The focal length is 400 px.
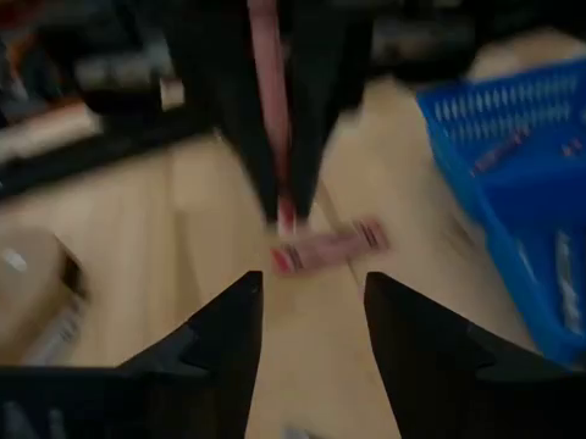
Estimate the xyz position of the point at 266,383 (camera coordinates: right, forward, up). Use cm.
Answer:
(-1.7, 25.4, -10.6)

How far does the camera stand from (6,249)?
350mm

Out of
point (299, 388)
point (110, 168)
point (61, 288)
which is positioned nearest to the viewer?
point (299, 388)

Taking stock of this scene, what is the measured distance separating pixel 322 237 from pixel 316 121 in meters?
0.192

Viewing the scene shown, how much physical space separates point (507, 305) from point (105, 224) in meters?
0.362

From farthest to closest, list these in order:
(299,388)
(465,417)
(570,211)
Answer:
(570,211) > (299,388) > (465,417)

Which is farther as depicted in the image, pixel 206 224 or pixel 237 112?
pixel 206 224

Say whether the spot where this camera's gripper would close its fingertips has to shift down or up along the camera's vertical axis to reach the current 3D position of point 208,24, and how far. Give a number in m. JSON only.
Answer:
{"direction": "up", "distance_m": 0.090}

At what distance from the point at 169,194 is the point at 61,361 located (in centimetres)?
18.2

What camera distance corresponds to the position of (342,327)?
0.886 feet

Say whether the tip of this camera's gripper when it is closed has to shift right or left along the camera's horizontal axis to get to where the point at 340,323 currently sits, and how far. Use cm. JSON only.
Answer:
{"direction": "right", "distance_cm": 2.5}

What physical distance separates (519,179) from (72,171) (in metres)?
0.463

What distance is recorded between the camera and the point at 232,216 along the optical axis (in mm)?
366

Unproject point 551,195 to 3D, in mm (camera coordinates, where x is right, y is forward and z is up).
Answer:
(170, 264, 16)

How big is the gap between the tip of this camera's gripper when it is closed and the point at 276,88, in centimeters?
7.0

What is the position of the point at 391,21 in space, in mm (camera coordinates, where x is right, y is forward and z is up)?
(43, 174, 87)

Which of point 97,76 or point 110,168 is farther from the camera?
point 110,168

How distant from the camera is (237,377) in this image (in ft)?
0.229

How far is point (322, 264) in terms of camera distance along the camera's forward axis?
0.309 meters

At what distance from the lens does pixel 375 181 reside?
35.9 centimetres

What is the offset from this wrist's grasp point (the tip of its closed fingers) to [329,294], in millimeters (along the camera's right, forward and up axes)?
(19, 180, -35)

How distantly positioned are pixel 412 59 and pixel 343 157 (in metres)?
0.201

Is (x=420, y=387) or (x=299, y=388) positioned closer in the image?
(x=420, y=387)

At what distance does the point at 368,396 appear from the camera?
236 millimetres

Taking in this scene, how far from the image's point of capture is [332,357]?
0.843ft

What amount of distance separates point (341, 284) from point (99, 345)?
0.192m

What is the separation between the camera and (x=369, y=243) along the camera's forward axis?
1.012ft
